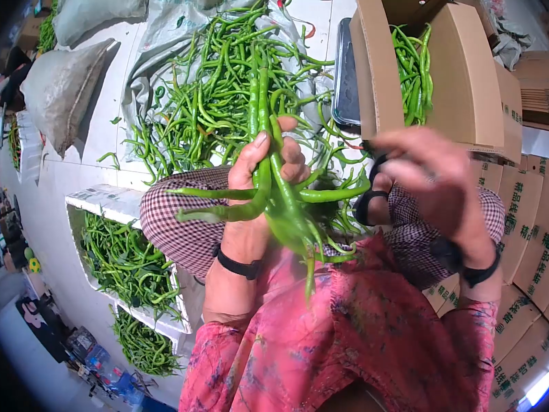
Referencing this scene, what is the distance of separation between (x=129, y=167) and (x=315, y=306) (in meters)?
0.839

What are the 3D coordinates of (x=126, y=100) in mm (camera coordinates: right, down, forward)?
(-553, -371, 556)

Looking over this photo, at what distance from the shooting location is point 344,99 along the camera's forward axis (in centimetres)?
48.3

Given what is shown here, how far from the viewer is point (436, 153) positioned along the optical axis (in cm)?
13.0

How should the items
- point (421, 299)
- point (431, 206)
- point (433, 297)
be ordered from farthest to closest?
point (433, 297) → point (421, 299) → point (431, 206)

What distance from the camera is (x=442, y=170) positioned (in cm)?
12.8

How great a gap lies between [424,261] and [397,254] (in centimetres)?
5.8

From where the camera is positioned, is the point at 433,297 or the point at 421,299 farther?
the point at 433,297

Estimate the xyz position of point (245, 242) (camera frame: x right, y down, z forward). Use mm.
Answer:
(-39, 49, 273)

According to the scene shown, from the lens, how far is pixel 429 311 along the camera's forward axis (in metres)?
0.210

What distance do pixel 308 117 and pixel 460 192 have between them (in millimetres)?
495

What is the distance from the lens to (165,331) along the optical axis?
66.1 cm

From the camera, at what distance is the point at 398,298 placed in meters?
0.253

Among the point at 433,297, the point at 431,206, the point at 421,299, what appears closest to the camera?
the point at 431,206

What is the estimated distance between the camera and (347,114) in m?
0.498

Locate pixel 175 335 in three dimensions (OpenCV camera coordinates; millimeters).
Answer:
(-398, 512, 651)

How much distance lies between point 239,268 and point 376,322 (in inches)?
7.82

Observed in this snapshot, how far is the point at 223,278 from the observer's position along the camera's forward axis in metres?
0.296

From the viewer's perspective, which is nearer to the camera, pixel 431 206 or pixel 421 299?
pixel 431 206

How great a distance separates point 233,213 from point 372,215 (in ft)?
1.719

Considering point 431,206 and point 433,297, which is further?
point 433,297

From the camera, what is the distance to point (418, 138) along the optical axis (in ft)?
0.468

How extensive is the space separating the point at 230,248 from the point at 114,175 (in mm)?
820
